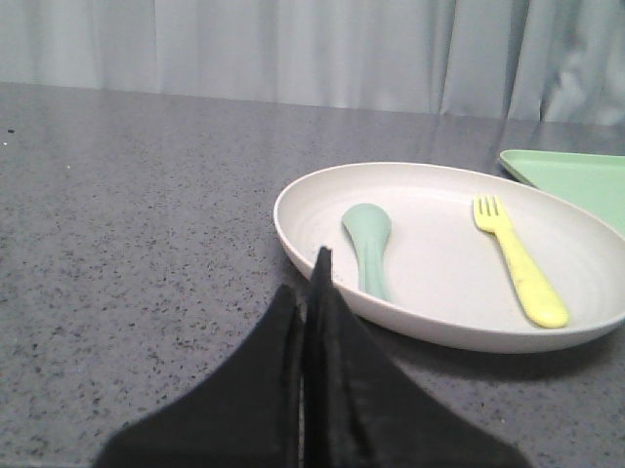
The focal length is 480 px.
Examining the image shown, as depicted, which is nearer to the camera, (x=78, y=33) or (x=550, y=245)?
(x=550, y=245)

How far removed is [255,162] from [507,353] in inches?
12.72

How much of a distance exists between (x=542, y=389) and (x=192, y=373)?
0.159 m

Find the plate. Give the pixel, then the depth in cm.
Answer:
(327, 219), 35.9 cm

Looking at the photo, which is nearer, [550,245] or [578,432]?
[578,432]

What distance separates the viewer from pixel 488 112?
0.781 meters

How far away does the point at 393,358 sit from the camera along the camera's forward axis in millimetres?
232

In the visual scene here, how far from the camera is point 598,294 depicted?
0.927ft

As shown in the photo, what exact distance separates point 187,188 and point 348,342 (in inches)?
13.46

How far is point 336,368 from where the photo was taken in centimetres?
8.2

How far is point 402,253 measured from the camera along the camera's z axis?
32.7 centimetres

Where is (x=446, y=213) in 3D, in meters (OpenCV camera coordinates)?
(0.108, 0.001, 0.389)

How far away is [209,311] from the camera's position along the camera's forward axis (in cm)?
25.5

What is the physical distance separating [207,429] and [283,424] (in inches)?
0.40

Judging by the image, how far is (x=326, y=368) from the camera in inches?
3.37

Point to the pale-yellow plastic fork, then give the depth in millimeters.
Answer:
[519, 260], 311 millimeters

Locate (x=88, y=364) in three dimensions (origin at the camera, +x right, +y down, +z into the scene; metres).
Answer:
(-0.100, 0.068, 0.215)

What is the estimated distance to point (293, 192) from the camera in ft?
1.136

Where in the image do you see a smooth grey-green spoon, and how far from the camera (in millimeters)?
(368,243), 318 millimeters

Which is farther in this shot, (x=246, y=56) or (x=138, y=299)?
(x=246, y=56)
